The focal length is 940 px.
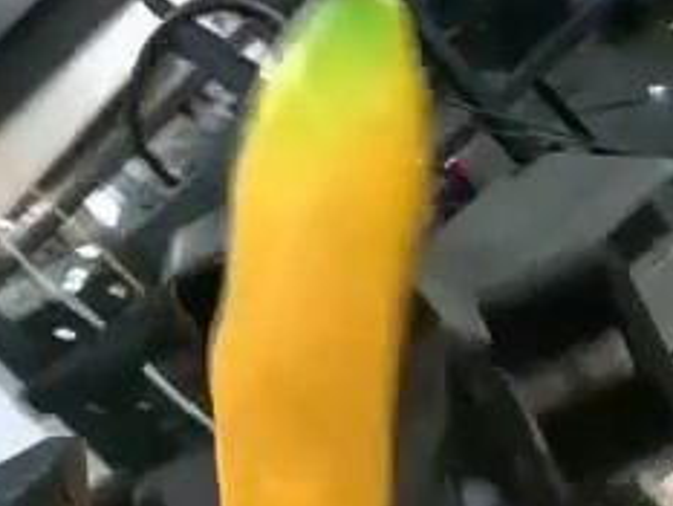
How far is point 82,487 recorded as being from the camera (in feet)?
0.32

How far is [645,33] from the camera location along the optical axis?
3.53 meters

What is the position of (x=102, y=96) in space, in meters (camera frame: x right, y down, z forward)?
(-0.864, -0.573, 3.475)

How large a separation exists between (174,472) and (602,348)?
12.5cm

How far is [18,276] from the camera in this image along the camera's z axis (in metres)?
3.62

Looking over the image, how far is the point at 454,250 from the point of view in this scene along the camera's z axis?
1.33m

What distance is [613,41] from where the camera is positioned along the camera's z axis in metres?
3.54

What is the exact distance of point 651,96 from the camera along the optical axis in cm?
357.8

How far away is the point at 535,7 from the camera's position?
3551 mm

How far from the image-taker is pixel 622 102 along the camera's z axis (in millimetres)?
3576

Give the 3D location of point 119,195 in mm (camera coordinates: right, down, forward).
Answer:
(-819, -216, 3544)

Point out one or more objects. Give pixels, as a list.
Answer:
- banana (322, 368)
